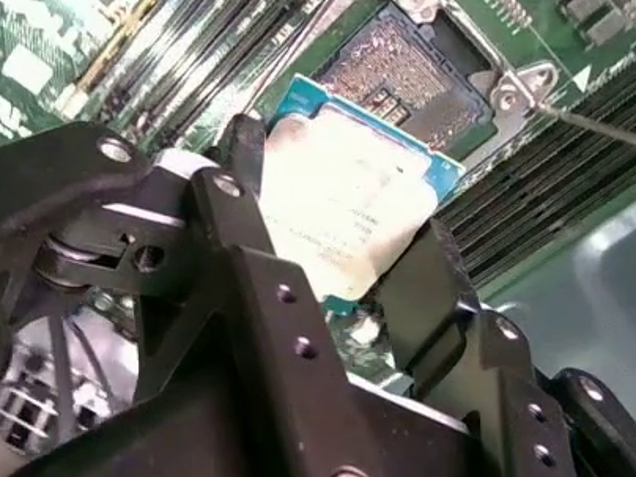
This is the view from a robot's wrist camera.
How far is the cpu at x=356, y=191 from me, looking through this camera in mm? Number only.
149

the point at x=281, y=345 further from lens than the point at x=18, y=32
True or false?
False.

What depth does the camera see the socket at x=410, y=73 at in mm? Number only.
202

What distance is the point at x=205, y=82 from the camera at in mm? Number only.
203

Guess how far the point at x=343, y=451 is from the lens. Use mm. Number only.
69

